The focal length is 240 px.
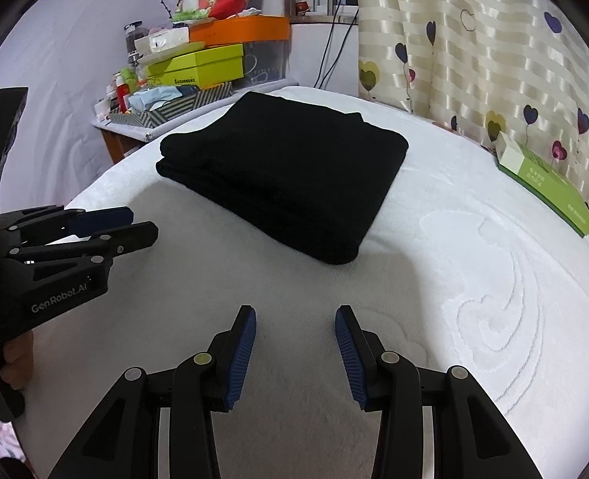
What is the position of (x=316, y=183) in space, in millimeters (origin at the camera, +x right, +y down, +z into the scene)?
(16, -40, 170)

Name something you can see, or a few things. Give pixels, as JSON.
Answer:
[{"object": "pants", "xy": [287, 174]}]

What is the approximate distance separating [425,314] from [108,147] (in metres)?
1.23

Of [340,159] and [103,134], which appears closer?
[340,159]

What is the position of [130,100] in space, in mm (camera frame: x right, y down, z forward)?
(-398, -348, 411)

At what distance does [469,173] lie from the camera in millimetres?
248

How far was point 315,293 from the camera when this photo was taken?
0.14 metres

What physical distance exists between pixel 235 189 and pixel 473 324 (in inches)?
7.56

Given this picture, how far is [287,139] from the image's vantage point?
0.21 m

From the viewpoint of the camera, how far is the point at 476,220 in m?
0.19

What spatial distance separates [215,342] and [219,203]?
0.13 meters

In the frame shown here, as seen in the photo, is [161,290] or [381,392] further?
[161,290]

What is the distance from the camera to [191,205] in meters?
0.19

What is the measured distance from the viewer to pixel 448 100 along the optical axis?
1.191 ft

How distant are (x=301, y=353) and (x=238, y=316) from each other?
0.04 metres

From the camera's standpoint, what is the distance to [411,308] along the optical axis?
13.0 cm

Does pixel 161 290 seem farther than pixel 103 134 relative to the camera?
No

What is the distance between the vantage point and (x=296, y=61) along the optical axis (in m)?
0.59
